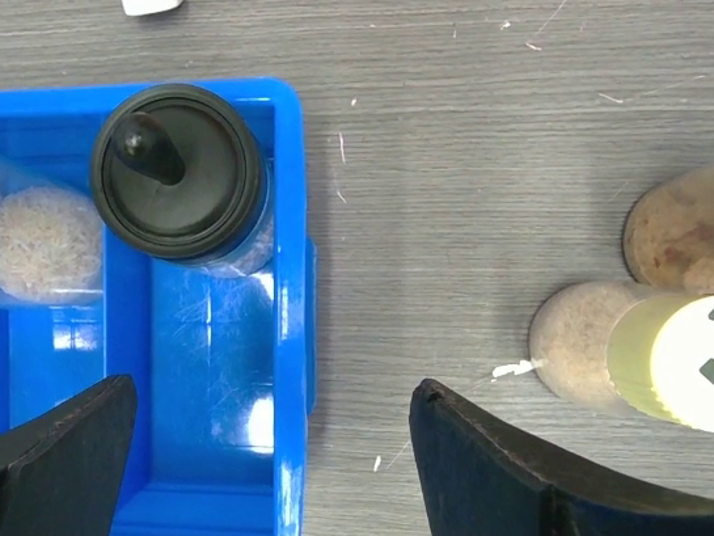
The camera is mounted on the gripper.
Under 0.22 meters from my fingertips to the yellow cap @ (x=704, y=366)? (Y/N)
Y

